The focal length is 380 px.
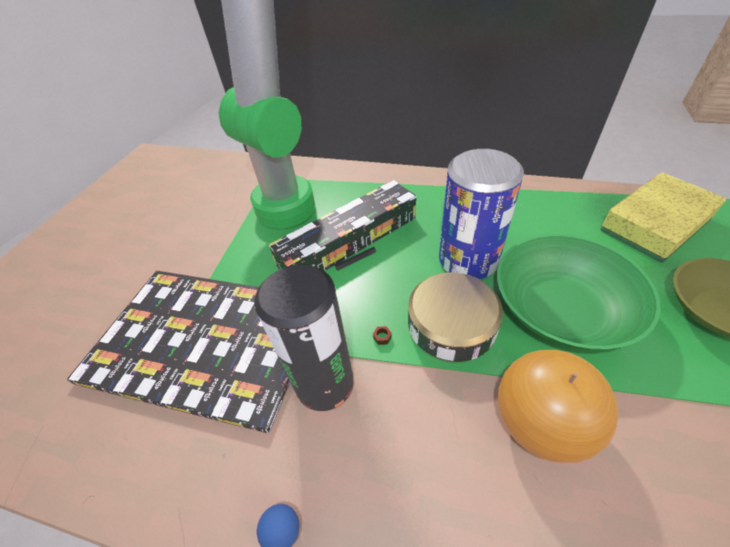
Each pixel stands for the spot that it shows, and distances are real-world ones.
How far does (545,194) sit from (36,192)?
101.79 inches

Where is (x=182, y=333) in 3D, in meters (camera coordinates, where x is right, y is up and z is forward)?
(-0.182, -0.060, 0.378)

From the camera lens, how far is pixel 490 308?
339mm

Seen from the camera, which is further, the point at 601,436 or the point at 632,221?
the point at 632,221

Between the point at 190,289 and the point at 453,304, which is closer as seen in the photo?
the point at 453,304

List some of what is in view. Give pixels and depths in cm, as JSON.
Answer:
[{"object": "nut", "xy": [380, 331], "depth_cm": 36.9}, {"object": "ball", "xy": [277, 526], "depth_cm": 24.7}, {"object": "book", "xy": [191, 353], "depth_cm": 36.1}, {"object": "box", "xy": [347, 229], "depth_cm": 42.2}]

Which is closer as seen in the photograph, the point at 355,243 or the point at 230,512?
the point at 230,512

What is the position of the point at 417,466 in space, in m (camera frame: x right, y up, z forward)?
(0.040, -0.149, 0.291)

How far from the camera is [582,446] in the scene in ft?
0.799

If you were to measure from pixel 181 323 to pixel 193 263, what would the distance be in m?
0.098

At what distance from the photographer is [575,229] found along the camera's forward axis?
0.449 meters

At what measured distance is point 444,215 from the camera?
14.71 inches

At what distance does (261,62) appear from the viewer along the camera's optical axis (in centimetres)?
36.6

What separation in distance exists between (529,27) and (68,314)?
31.78 inches

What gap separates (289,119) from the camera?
40.8 centimetres

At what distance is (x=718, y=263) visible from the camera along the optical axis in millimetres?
371

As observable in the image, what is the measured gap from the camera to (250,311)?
390mm

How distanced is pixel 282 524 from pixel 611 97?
838 mm
